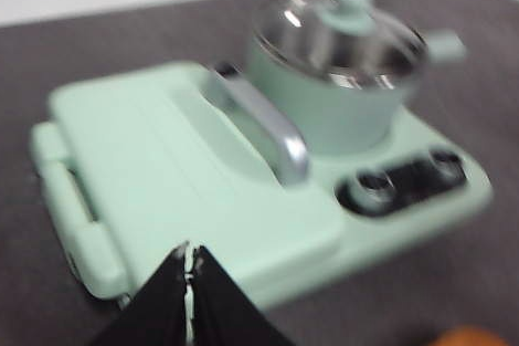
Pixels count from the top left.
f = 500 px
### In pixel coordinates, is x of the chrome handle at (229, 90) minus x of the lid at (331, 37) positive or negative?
Negative

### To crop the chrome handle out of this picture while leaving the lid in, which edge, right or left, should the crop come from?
Left

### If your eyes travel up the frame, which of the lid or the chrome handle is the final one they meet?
The lid

